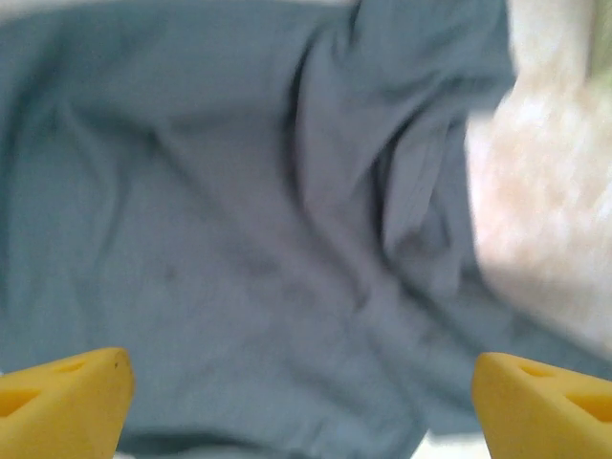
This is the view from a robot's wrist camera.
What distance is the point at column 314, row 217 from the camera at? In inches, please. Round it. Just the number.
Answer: 13
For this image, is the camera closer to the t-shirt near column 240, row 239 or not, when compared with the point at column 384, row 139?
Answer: Yes.
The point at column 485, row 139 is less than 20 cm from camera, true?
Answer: No.
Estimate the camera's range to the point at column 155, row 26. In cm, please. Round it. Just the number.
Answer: 31
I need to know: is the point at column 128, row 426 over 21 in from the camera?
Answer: No.
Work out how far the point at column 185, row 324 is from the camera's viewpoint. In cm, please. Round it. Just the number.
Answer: 28
